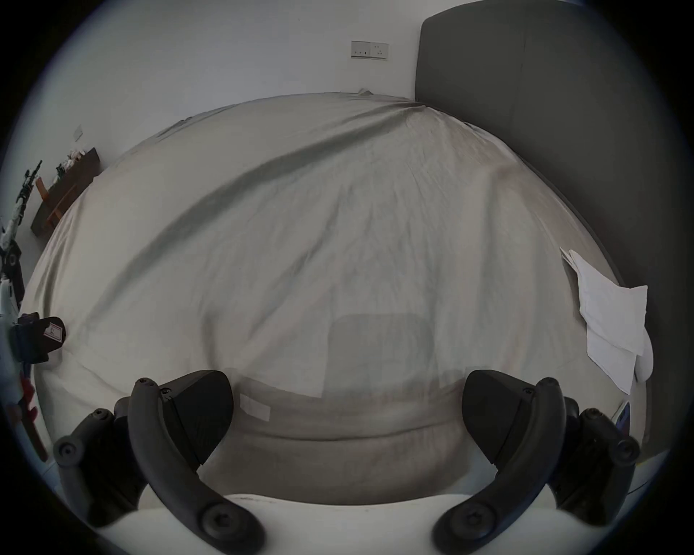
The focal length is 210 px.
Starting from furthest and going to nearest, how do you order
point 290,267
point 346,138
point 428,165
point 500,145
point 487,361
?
point 500,145, point 346,138, point 428,165, point 290,267, point 487,361

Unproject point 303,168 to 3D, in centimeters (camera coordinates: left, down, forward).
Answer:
(4.4, -10.9, 18.5)

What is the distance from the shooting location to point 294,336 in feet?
0.29

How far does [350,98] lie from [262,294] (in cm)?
79.2

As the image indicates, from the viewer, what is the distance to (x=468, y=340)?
3.45 inches

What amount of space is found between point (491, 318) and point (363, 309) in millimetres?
73

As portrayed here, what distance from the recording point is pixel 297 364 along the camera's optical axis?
0.08 metres

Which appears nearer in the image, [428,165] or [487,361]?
[487,361]

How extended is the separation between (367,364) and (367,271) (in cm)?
5.0

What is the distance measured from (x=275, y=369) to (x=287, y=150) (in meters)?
0.25

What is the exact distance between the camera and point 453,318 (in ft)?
0.31

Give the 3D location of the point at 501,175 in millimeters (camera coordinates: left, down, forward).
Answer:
(-222, -147, 215)

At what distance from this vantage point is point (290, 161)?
0.644ft

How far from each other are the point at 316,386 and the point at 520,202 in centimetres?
27.1

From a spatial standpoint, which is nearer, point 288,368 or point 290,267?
point 288,368

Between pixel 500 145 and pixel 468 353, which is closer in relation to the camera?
pixel 468 353

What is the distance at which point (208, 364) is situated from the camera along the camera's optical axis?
79 millimetres

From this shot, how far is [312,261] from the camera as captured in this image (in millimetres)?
116

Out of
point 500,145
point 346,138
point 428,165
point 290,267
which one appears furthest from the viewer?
point 500,145

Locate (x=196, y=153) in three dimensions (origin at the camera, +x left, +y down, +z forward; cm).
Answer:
(26.8, -22.4, 25.8)

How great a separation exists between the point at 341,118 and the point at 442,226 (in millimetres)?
350

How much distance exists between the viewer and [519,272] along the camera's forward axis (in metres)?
0.11

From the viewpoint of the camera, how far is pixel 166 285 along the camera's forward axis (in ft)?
0.34
